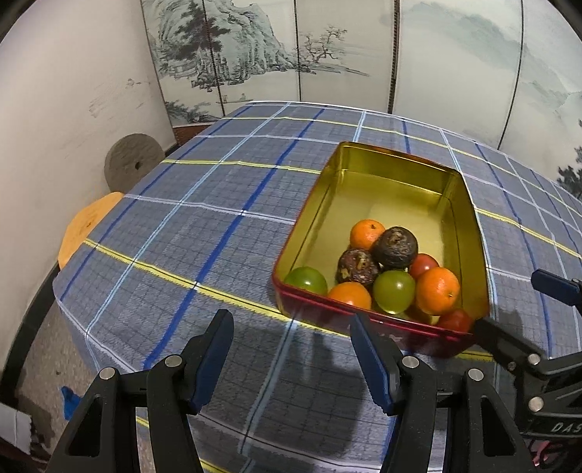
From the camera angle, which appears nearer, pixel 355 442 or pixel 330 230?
pixel 355 442

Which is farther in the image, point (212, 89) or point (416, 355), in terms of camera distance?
point (212, 89)

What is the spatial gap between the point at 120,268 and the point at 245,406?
0.223m

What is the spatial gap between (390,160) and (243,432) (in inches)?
13.50

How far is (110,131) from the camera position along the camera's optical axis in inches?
41.75

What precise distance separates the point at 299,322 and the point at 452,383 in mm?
144

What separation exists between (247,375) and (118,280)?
0.193 metres

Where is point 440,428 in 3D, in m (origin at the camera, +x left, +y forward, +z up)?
(-0.118, 0.112, -0.148)

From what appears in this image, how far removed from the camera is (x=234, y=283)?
8.68 inches

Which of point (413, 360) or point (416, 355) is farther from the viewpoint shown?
point (416, 355)

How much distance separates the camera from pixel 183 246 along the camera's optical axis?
257mm

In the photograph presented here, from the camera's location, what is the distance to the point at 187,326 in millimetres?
191

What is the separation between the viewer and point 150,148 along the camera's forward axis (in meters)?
1.311

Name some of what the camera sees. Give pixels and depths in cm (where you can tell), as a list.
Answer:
- round table [197, 237]: 26.5 cm
- orange stool [85, 230]: 54.7 cm
- grey stone disc [132, 165]: 122.6 cm
- painted folding screen [329, 47]

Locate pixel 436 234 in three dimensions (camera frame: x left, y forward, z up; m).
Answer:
(-0.173, 0.247, 0.004)

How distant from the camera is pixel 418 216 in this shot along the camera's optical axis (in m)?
0.268

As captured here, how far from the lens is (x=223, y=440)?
122mm

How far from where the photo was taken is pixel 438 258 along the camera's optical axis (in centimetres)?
22.4
